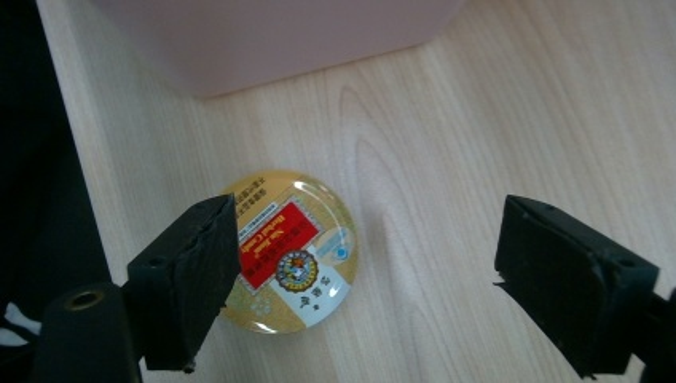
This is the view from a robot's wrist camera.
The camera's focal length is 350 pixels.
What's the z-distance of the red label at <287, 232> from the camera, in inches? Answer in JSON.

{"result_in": 5.9}

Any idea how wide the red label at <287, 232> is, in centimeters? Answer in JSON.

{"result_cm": 1.5}

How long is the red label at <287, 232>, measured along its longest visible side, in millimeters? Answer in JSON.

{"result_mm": 35}

